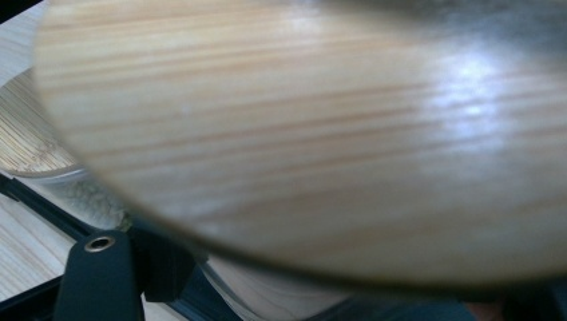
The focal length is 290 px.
[request] depth from camera for pixel (60, 225)
Report lengths in cm.
[reply] 19.4
[request] For this image, determine the depth of pixel (63, 248). Report lengths in cm.
[reply] 18.5
[request] How far is pixel (63, 248) from pixel (60, 225) (cm)?
[reply] 1.7
